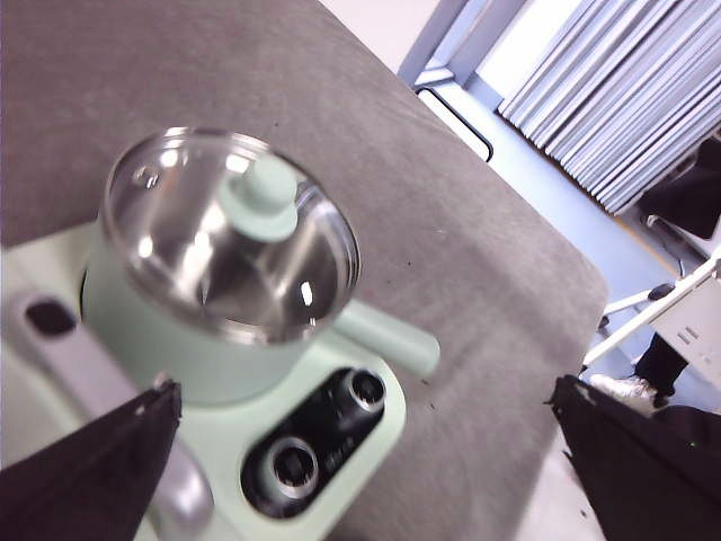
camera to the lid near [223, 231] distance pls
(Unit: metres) 0.289 m.
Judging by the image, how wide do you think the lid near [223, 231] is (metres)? 0.152 m.
